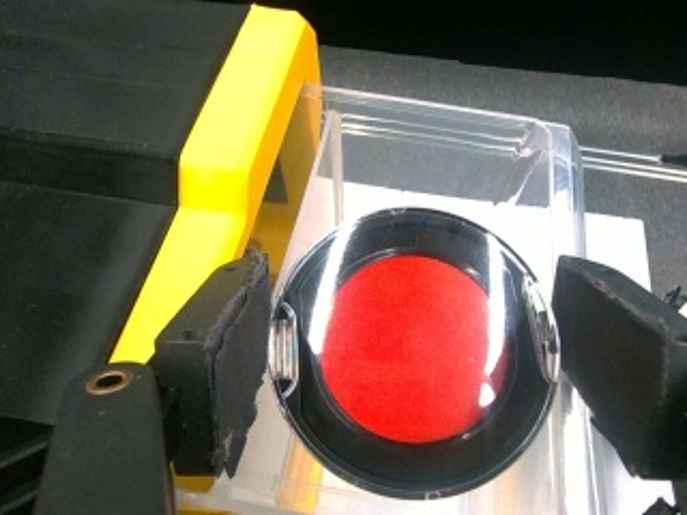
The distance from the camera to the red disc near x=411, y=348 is 8.5 cm.
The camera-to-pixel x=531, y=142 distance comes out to 14.1 cm.
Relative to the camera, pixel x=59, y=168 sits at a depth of 11.6 cm.
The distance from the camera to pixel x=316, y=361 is 8.5 cm.
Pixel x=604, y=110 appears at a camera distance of 139.0 cm.
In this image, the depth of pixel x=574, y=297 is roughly 8.9 cm.
